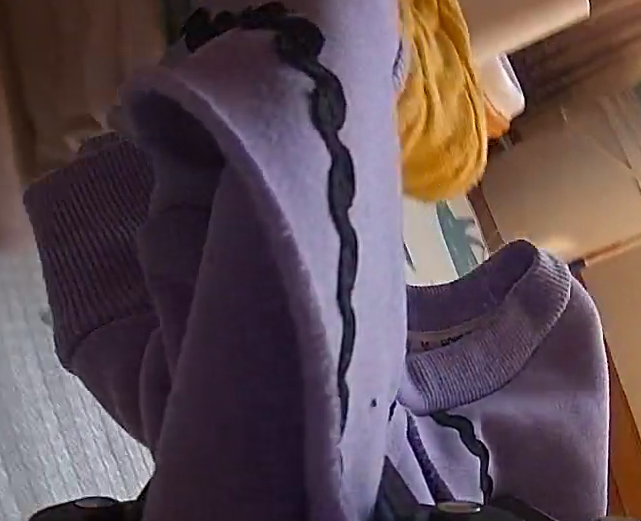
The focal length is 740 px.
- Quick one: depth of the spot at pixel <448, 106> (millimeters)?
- 388 millimeters
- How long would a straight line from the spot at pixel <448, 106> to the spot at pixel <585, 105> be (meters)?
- 1.255 meters
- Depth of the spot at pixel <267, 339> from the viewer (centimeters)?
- 9.2 centimeters
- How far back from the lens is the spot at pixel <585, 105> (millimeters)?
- 1508 millimeters
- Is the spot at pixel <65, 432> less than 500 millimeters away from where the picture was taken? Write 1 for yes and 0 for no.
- 1
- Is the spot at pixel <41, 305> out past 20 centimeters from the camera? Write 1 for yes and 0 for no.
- 1
